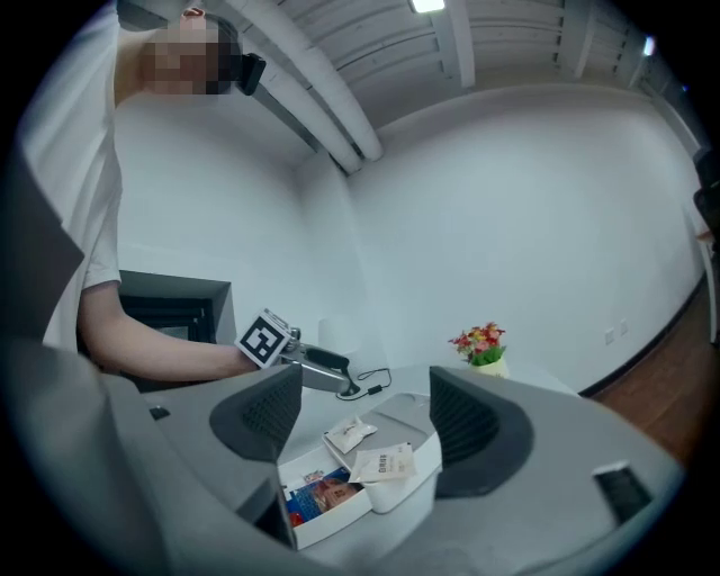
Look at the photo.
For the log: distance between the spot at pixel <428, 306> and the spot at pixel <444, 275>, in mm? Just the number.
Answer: 215
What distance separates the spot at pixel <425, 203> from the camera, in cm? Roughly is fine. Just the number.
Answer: 106
